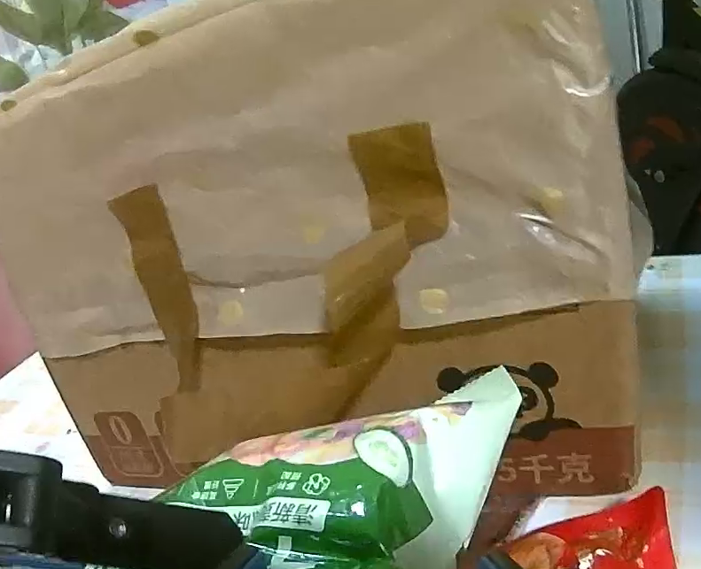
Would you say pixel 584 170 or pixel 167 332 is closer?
pixel 584 170

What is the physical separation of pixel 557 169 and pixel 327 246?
0.086 meters

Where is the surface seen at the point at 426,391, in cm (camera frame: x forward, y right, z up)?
(25.2, 2.9, -4.1)

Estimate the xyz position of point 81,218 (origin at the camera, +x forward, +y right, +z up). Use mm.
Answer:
(273, -117, 32)

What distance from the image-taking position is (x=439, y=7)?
0.190 meters

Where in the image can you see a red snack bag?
(607, 545)

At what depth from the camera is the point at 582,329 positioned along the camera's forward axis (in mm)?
220

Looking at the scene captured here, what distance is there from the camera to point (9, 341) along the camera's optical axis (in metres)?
0.671

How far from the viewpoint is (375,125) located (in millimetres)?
213

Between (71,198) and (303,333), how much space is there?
0.394 feet

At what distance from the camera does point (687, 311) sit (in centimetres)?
36.8

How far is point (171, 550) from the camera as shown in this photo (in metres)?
0.125

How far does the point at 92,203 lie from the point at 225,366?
0.301ft

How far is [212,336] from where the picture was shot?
271mm

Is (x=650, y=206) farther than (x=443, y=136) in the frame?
Yes

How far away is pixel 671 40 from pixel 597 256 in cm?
120.8

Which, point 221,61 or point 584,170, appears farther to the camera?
point 221,61

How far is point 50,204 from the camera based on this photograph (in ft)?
0.908

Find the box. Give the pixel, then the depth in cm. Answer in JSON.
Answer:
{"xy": [288, 130], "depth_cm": 22.4}
